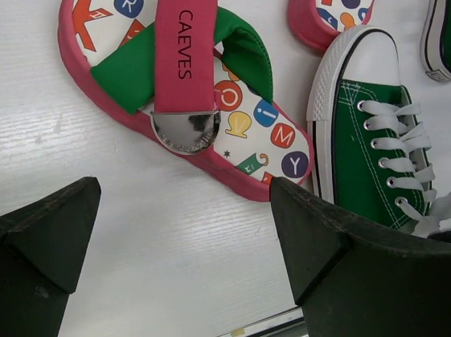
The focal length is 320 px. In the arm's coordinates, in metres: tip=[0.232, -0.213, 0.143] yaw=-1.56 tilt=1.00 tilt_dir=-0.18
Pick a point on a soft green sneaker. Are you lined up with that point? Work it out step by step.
Soft green sneaker: pixel (373, 168)
Going straight down, the gripper lands at: (147, 180)
Offset right in the picture ≈ 0.184 m
Offset up in the picture ≈ 0.008 m
Picture right, in the arm's axes = (cos(yaw), sin(yaw)) = (cos(-1.56), sin(-1.56)) = (0.011, -1.000)
Picture up, in the arm's axes = (-sin(yaw), cos(yaw)) = (1.000, 0.011)
Move = offset right · picture right + offset up · picture up = 0.184 · (0.011, -1.000) + 0.008 · (1.000, 0.011) = (0.010, -0.184) m
Target = tip + move = (0.232, -0.213) + (0.010, -0.184) = (0.242, -0.397) m
Length of the move = √(0.010² + (-0.184)²) = 0.184 m
Lined up (within 0.02 m)? 0.184 ≥ 0.02, so no
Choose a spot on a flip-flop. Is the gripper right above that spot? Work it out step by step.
Flip-flop: pixel (189, 102)
Going straight down, the gripper lands at: (147, 180)
Offset right in the picture ≈ 0.021 m
Offset up in the picture ≈ 0.055 m
Picture right, in the arm's axes = (cos(yaw), sin(yaw)) = (cos(-1.56), sin(-1.56)) = (0.011, -1.000)
Picture up, in the arm's axes = (-sin(yaw), cos(yaw)) = (1.000, 0.011)
Move = offset right · picture right + offset up · picture up = 0.021 · (0.011, -1.000) + 0.055 · (1.000, 0.011) = (0.055, -0.020) m
Target = tip + move = (0.232, -0.213) + (0.055, -0.020) = (0.287, -0.233) m
Length of the move = √(0.055² + (-0.020)²) = 0.059 m
Lined up (within 0.02 m)? 0.059 ≥ 0.02, so no
